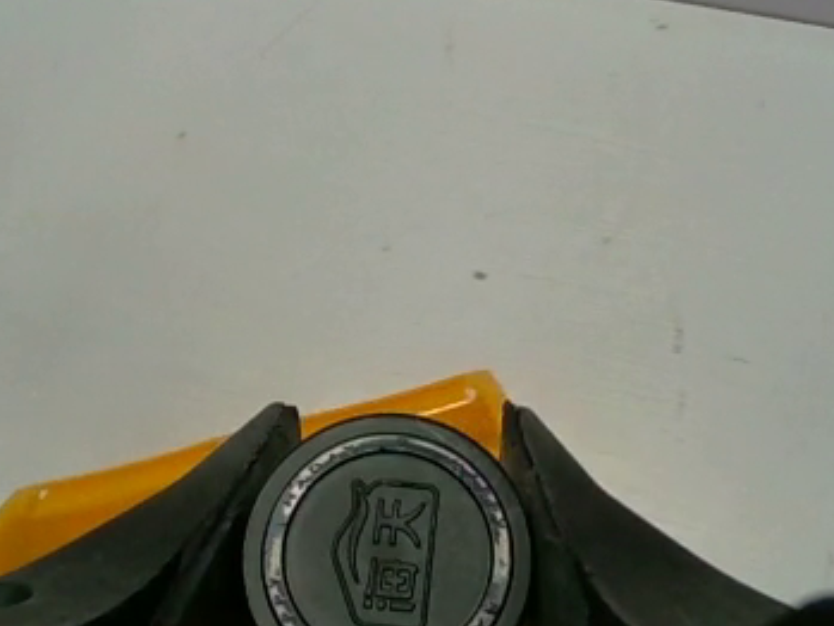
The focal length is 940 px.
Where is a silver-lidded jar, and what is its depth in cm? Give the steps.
Location: (388, 541)
Edges: (256, 624), (517, 624)
Size in pixels = 517 - 256 = 261 px
Real size ≈ 2.7 cm
Distance from the camera = focal length · real size / size in pixels = 940 · 2.7 / 261 = 9.7 cm
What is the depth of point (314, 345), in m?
0.51
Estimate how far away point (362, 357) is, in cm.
50.3
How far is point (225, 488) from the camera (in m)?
0.10
